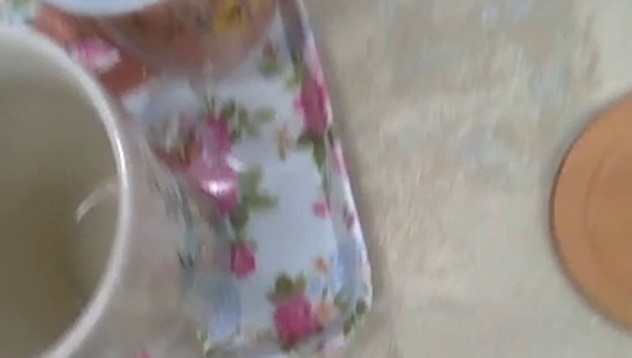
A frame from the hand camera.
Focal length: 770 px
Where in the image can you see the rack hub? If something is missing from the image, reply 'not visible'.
not visible

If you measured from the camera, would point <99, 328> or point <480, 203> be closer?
point <99, 328>

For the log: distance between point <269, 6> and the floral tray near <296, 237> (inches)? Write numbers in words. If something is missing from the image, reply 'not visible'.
three inches

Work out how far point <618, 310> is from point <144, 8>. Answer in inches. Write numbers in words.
seven inches

